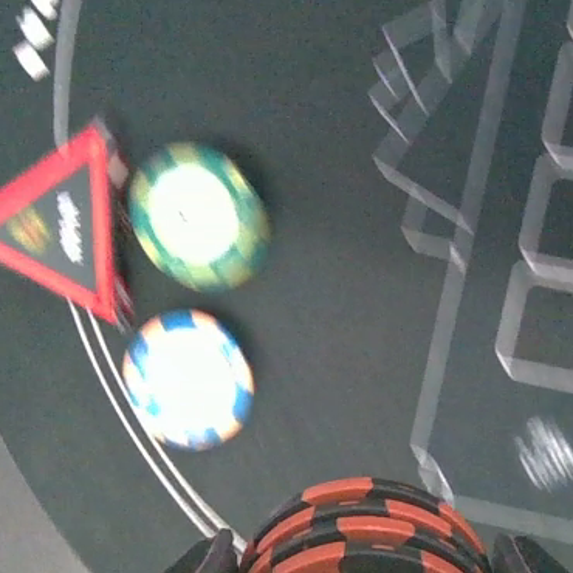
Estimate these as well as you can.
**Question:** How wide is the green chip at (200, 216) from the gripper's point of view?
A. 0.14 m
B. 0.04 m
C. 0.08 m
D. 0.02 m
**Answer:** B

**Question:** Give the depth of the red triangle marker relative to the camera.
A. 0.41 m
B. 0.20 m
C. 0.82 m
**Answer:** B

**Question:** how wide the blue-and-white chip at (186, 377) is?
A. 0.03 m
B. 0.02 m
C. 0.07 m
D. 0.04 m
**Answer:** D

**Question:** dist the blue-and-white chip at (186, 377) to the red triangle marker at (45, 223)?
A. 0.10 m
B. 0.07 m
**Answer:** B

